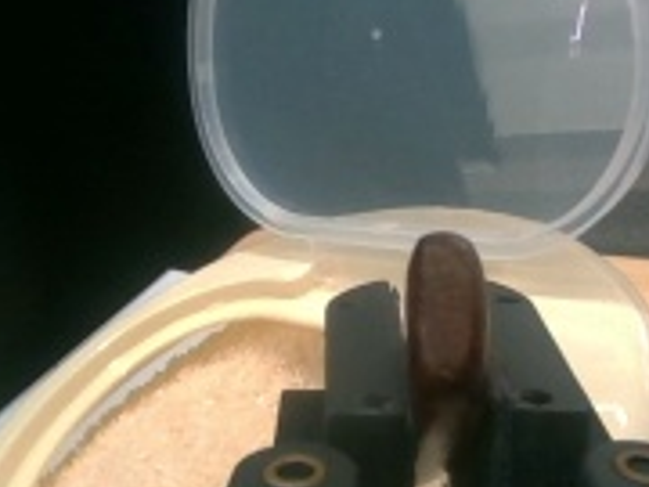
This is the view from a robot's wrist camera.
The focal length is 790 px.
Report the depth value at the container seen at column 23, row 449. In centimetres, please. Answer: 23.0 centimetres
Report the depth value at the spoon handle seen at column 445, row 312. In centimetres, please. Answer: 8.9 centimetres
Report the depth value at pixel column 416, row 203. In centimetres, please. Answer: 22.9 centimetres
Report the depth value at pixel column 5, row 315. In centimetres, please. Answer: 121.3 centimetres
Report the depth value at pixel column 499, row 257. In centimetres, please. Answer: 20.7 centimetres
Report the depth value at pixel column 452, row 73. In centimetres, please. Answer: 20.9 centimetres
